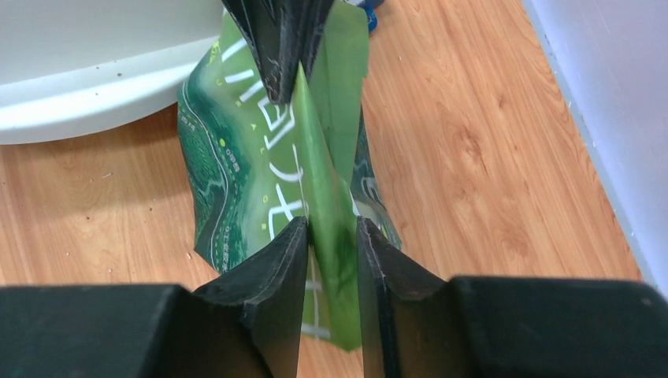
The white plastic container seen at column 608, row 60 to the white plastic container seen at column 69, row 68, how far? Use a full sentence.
The white plastic container seen at column 608, row 60 and the white plastic container seen at column 69, row 68 sit about 0.522m from each other.
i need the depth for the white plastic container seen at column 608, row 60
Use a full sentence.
The photo places the white plastic container seen at column 608, row 60 at a depth of 0.391m.
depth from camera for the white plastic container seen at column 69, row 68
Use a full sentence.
The white plastic container seen at column 69, row 68 appears at a camera distance of 0.199m.
